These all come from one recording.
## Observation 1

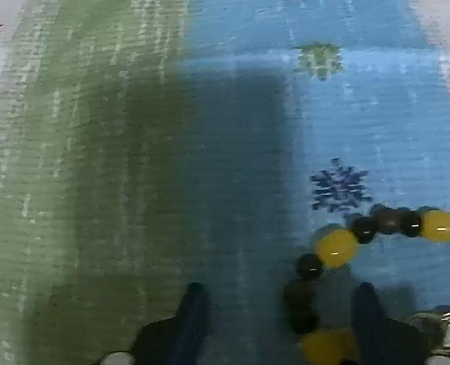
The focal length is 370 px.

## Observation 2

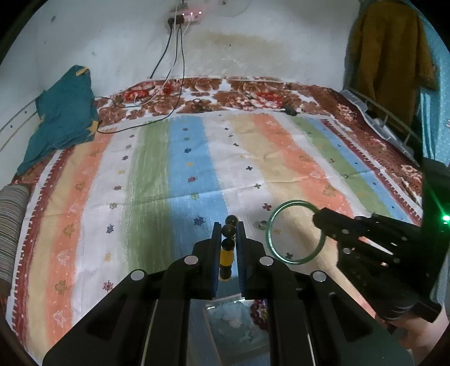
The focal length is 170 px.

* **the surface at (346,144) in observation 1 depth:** 13.7 cm
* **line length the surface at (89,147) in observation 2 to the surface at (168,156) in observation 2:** 33.1 cm
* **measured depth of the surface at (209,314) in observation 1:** 11.7 cm
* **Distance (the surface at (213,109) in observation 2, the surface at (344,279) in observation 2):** 72.7 cm
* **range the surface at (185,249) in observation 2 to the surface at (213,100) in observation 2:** 66.4 cm
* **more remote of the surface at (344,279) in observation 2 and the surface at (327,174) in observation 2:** the surface at (327,174) in observation 2
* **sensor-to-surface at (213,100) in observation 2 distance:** 71.9 cm
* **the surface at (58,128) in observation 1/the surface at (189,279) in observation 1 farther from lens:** the surface at (58,128) in observation 1
